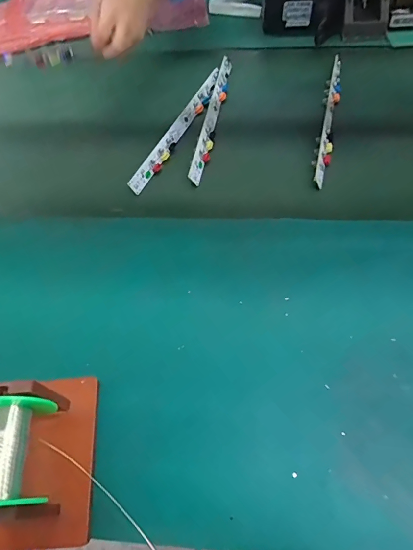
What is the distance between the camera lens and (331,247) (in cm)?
45.3

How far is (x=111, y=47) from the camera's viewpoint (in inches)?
21.83

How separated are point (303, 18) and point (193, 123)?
32.2 cm

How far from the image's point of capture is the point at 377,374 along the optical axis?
1.254ft

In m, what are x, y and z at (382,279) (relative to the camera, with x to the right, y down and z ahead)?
(0.201, 0.005, 0.439)

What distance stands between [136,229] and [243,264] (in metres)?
0.160

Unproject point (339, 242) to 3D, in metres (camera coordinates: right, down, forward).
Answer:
(0.159, -0.039, 0.457)

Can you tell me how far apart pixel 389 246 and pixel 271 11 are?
52.8cm

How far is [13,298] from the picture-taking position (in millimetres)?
498

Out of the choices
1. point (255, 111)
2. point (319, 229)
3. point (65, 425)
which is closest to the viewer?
point (65, 425)

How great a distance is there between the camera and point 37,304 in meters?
0.502

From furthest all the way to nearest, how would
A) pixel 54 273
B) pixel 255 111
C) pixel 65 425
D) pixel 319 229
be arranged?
pixel 255 111 > pixel 54 273 > pixel 319 229 > pixel 65 425

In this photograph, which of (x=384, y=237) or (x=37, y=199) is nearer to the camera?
(x=384, y=237)

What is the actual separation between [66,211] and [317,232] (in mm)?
338

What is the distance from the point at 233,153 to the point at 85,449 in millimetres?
539

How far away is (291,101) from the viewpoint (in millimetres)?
644

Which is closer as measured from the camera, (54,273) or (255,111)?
(54,273)

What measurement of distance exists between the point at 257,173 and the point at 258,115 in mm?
102

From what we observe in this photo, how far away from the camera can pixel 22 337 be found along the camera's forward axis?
0.487 m

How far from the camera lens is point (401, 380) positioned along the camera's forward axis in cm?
37.5

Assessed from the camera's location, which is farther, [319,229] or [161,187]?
[161,187]

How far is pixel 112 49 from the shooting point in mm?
556

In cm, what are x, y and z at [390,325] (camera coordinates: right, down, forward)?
(19.5, 5.4, 40.7)
